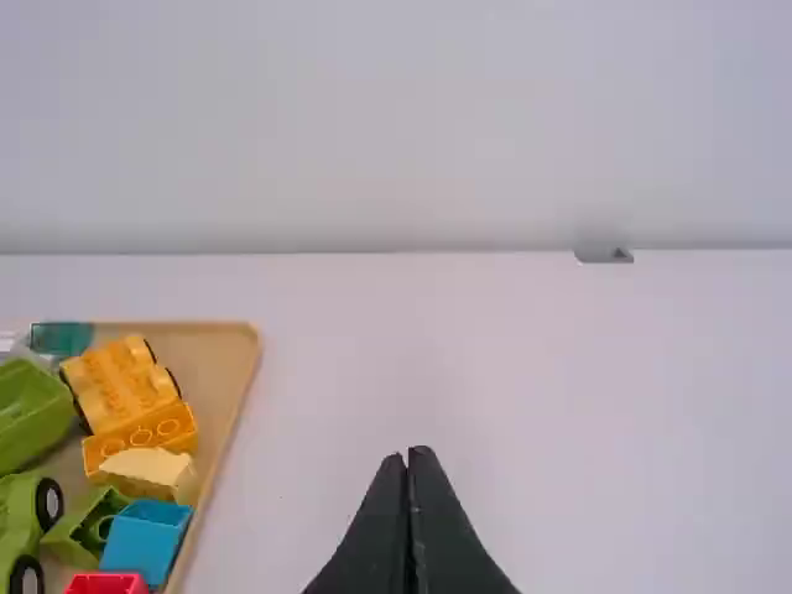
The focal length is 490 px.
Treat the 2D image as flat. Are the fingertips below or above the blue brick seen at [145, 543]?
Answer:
Above
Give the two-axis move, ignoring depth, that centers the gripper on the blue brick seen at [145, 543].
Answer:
Left 132 millimetres and down 142 millimetres
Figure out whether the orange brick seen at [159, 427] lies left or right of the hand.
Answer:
Left
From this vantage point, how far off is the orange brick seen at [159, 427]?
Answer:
310 millimetres
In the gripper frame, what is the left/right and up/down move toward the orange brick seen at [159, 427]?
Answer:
Left 160 millimetres and down 137 millimetres
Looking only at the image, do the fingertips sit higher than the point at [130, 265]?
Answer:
No
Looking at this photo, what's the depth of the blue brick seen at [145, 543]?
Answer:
240 millimetres
